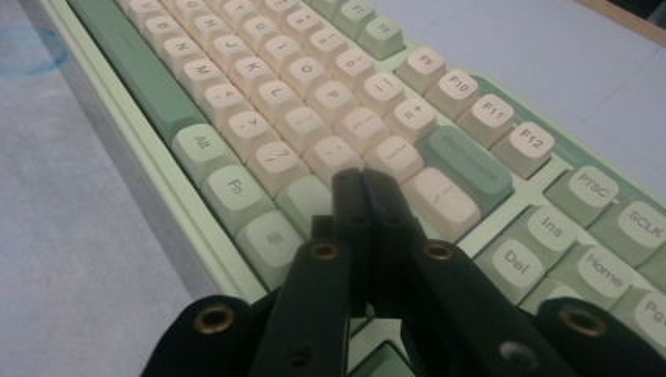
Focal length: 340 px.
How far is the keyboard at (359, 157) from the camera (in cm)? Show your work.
True size ≈ 21.3 cm
Edge pixels: (117, 126), (650, 195)
Size in the image = √((650 − 117)² + (195 − 126)²) = 537 px
Depth = focal length × true size ÷ size in the image = 340 × 21.3 ÷ 537 = 13.5 cm
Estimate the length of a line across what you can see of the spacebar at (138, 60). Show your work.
True size ≈ 1.7 cm
Edge pixels: (119, 74), (151, 52)
Size in the image = √((151 − 119)² + (74 − 52)²) = 39 px
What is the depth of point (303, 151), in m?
0.13
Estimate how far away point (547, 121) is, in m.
0.15
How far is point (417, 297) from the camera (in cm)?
6.8
